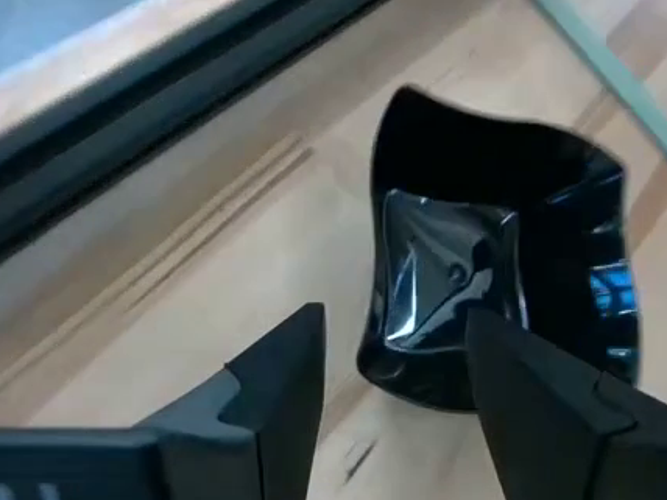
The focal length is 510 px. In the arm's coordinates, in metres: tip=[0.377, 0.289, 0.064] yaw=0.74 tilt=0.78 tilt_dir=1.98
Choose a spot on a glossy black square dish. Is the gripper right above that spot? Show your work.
Glossy black square dish: pixel (497, 296)
Spot straight below the gripper: (342, 365)
Offset right in the image: about 0.056 m
Offset up in the image: about 0.026 m
Image right, in the arm's axes = (cos(yaw), sin(yaw)) = (cos(0.74), sin(0.74)) = (0.738, 0.674)
Image up, in the arm's axes = (-sin(yaw), cos(yaw)) = (-0.674, 0.738)
Move = offset right * image right + offset up * image up = 0.056 * (0.738, 0.674) + 0.026 * (-0.674, 0.738) = (0.024, 0.057) m
Target = tip + move = (0.377, 0.289) + (0.024, 0.057) = (0.401, 0.346) m
Length of the move = sqrt(0.024^2 + 0.057^2) = 0.062 m
Lined up (within 0.02 m)? 0.062 >= 0.02, so no
